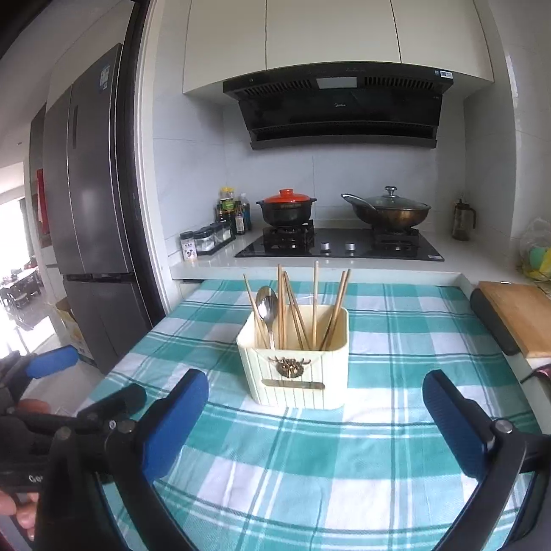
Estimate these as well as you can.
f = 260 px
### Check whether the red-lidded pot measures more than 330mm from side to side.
no

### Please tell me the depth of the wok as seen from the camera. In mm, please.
Somewhere near 859mm.

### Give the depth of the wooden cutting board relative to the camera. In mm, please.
It's about 424mm away.

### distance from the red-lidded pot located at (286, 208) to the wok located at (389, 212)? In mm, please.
Just about 394mm.

